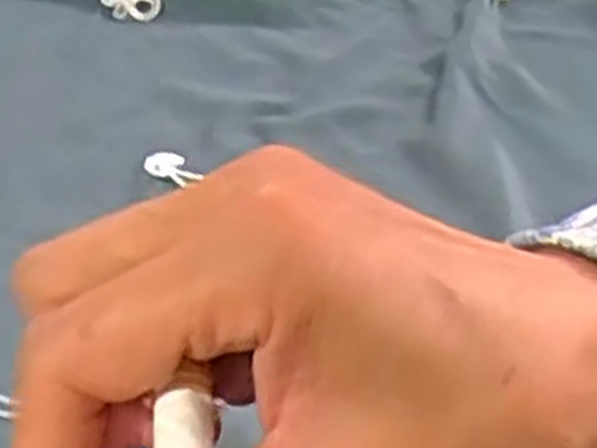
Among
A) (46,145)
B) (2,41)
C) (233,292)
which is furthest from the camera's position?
(2,41)

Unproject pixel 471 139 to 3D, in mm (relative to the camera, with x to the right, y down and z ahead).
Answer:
(81, -39, 521)

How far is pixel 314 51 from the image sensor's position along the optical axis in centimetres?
60.3

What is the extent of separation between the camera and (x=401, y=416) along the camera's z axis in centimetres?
20.8

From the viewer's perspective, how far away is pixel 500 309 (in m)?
0.222

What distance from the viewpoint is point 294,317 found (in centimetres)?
20.1

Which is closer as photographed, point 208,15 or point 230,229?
point 230,229

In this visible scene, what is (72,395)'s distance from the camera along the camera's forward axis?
0.207 m

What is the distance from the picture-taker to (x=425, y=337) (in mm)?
209

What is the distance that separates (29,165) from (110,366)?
346 millimetres

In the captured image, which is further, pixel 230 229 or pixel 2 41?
pixel 2 41

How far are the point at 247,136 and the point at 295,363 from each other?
348mm

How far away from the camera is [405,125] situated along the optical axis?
1.780 feet

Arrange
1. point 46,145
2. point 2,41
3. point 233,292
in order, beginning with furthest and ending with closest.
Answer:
point 2,41 → point 46,145 → point 233,292

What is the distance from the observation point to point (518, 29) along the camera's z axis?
24.03 inches

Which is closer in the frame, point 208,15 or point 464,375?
point 464,375

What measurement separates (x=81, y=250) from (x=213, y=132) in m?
0.324

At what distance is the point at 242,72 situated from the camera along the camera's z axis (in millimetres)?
589

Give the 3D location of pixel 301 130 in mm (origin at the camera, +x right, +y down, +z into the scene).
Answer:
(1, -45, 538)

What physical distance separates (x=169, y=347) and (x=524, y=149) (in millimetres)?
341

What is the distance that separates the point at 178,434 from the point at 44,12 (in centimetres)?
47.8

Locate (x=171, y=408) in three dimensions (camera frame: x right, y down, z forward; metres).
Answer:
(-0.024, 0.034, 0.210)

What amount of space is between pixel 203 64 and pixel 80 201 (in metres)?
0.125
